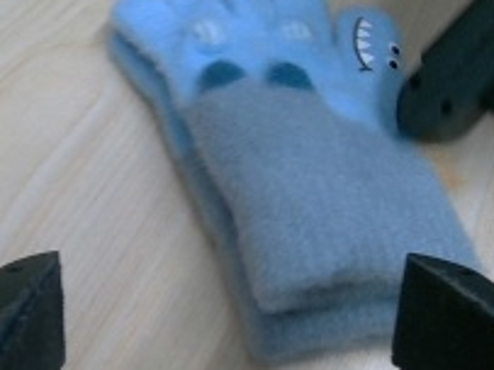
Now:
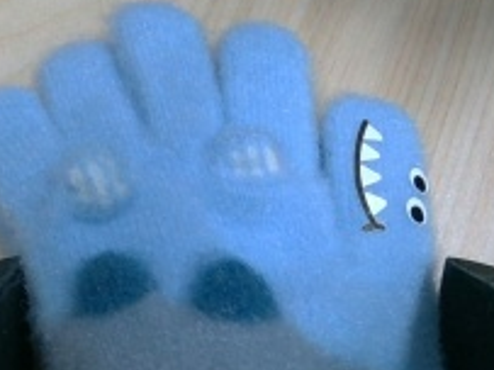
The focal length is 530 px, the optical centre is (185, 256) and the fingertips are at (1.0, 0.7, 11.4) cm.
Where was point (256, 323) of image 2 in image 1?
[303, 89]
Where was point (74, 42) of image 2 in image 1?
out of view
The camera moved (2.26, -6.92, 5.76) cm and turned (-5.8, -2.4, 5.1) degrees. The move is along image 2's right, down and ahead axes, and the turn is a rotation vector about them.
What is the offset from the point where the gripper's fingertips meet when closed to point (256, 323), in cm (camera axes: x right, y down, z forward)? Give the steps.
Same point in image 1: (303, 89)
Lens distortion: small
Corrected for the turn = (303, 89) rotated by (5.8, 2.4, -5.1) degrees = (313, 14)
Shift in y = 14 - 323 = -309 px
Pixels from centre = 14 - 256 = -242 px
Depth = (focal length * move down - pixels from centre * move ahead) / shift = (530 * (-6.92) - (-242) * 5.76) / (-309) = (-3667.6 - (-1393.92)) / (-309) = -2273.68 / (-309) = 7.4 cm
Right of the camera = (x - centre x) * depth / focal length = (256 - 185) * 7.4 / 530 = 1.0 cm
Down from the camera = (y - centre y) * depth / focal length = (323 - 256) * 7.4 / 530 = 0.9 cm
Offset = (right, down, depth) - fingertips = (1.0, 0.9, 7.4) - (1.0, 0.7, 11.4) = (0.0, 0.2, -4.0) cm
Would closing now pinch that exact spot? maybe
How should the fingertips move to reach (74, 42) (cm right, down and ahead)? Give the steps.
Same point in image 1: out of view, so can't triangulate
Depth ~ 12.7 cm
Right of the camera = (x - centre x) * depth / focal length = (74 - 185) * 12.7 / 530 = -2.7 cm
Down from the camera = (y - centre y) * depth / focal length = (42 - 256) * 12.7 / 530 = -5.1 cm
Offset = (right, down, depth) - fingertips = (-2.7, -5.1, 12.7) - (1.0, 0.7, 11.4) = (-3.7, -5.8, 1.3) cm
Would closing now pinch that exact spot? no
